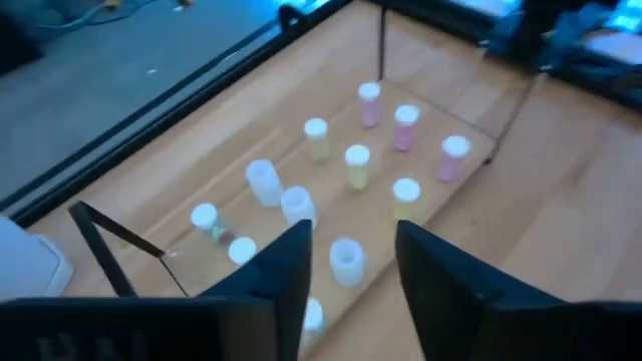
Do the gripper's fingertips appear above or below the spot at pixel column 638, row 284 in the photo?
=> In the photo, the gripper's fingertips are above the spot at pixel column 638, row 284.
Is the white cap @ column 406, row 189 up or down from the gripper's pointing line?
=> To aim directly at the white cap @ column 406, row 189, the end effector must shift, in its own frame, down.
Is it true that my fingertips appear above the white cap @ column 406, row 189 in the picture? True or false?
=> False.
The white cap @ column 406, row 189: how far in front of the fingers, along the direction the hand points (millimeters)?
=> The gripper's remaining advance to be level with the white cap @ column 406, row 189 is 211 millimeters.
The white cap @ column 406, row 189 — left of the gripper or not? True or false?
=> false
